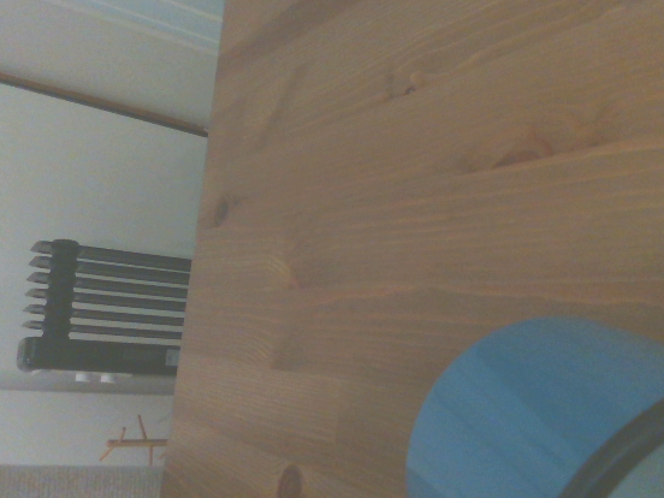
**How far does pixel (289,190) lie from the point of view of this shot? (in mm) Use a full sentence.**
Pixel (289,190) is at a depth of 428 mm.

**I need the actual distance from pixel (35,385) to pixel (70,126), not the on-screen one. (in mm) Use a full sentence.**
The 3D distance between pixel (35,385) and pixel (70,126) comes to 704 mm.

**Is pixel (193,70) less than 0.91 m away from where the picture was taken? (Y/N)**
N.

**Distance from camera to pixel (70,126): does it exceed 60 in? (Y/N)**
Y.

